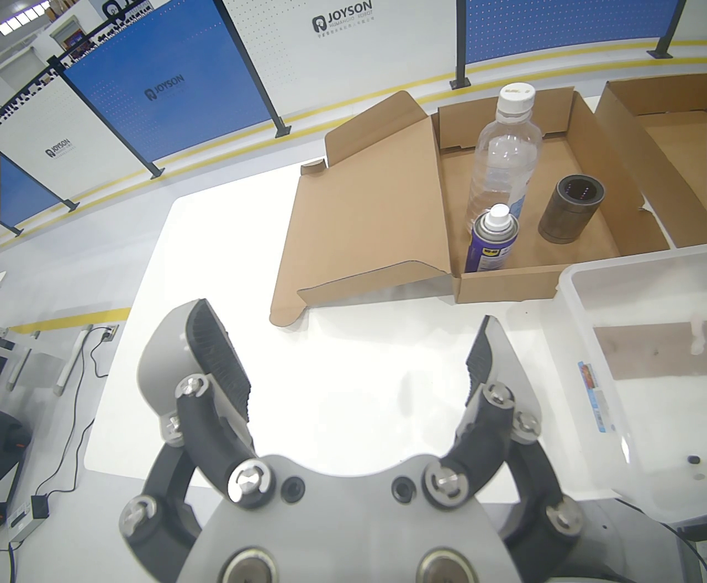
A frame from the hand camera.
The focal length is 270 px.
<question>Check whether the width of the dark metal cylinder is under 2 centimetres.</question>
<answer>no</answer>
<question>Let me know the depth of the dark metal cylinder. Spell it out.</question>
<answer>twenty-nine centimetres</answer>
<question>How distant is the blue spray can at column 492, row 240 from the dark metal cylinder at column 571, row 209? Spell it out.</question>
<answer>twelve centimetres</answer>
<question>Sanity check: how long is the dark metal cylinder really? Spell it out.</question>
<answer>eight centimetres</answer>
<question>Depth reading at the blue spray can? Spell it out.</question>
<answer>twenty-six centimetres</answer>
